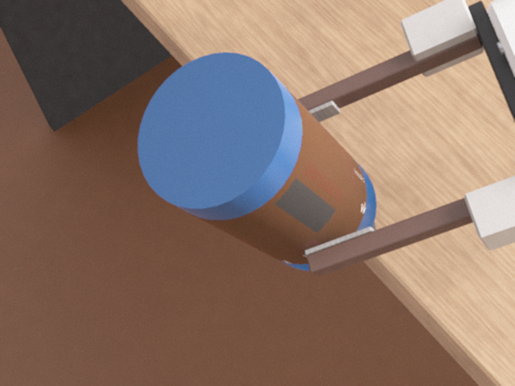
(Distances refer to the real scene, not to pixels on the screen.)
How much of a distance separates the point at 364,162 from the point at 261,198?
1.047 ft

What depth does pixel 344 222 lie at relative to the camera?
307 millimetres

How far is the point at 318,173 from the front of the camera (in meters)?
0.27

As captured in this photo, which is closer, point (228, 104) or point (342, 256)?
point (228, 104)

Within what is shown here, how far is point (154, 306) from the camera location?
1464 millimetres

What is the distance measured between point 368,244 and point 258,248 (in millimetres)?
44

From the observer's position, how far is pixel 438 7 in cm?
30.7

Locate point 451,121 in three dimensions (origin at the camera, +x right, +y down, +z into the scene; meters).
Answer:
(0.149, -0.055, 0.577)

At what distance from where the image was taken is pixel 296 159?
0.26 meters

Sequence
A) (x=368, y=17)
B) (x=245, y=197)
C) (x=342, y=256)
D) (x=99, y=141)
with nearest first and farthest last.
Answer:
(x=245, y=197) → (x=342, y=256) → (x=368, y=17) → (x=99, y=141)

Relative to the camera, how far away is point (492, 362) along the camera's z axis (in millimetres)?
498

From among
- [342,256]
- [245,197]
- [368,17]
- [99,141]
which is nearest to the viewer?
[245,197]

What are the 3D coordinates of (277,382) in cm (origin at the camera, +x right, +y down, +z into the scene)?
(3.7, 35.3, 140.2)

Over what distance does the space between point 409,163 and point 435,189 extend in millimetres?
28

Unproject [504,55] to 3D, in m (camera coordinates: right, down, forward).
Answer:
(0.096, -0.053, 0.291)

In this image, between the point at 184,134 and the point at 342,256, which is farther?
the point at 342,256

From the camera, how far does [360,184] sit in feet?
1.04

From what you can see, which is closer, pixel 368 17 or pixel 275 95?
pixel 275 95

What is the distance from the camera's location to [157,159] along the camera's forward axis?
0.865ft

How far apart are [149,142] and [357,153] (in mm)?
319

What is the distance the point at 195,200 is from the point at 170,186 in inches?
0.48

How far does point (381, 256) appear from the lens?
0.53 metres

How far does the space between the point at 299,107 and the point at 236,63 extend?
0.03 meters
